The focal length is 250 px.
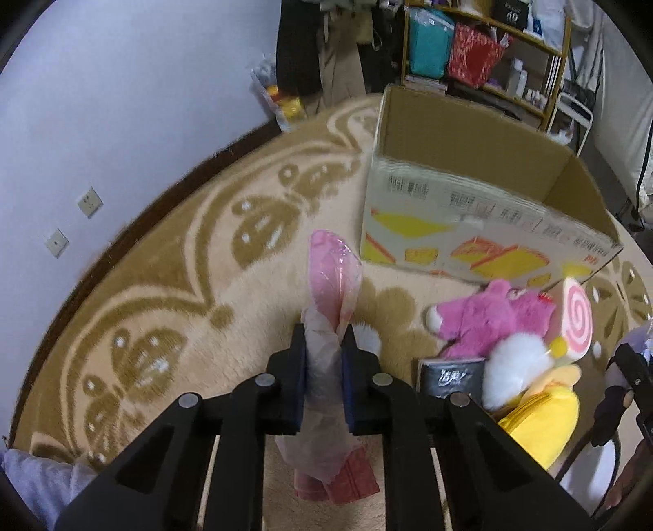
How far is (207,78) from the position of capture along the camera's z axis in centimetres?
74.3

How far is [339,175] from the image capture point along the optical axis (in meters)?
0.306

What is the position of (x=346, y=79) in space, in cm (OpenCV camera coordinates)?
(10.4, -82.9, 88.8)

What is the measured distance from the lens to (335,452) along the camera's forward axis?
0.078 meters

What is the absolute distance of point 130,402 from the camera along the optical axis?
0.154 m

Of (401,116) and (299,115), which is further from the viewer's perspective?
(299,115)

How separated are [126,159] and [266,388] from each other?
3.404ft

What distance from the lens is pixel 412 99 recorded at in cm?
20.3

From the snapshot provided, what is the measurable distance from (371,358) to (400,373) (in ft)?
0.340

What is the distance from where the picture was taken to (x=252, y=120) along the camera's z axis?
1071mm

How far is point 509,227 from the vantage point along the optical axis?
0.451ft

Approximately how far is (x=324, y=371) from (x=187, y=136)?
1.114 m

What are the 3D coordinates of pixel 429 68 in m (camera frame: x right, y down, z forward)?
(0.442, -0.828, 0.737)

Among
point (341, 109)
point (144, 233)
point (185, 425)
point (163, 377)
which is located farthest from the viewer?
point (144, 233)

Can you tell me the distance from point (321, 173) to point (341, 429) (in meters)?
0.299

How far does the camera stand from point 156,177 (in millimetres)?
830

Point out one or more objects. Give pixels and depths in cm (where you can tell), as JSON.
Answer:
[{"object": "pink plastic-wrapped soft pack", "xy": [333, 286], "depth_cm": 11.9}, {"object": "black tissue pack", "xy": [449, 376], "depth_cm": 13.8}, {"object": "pink plush", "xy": [490, 319], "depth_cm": 14.7}, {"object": "open cardboard box", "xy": [469, 196], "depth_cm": 12.9}, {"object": "pink swirl cushion", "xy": [576, 319]}]

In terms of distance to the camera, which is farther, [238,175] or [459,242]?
[238,175]
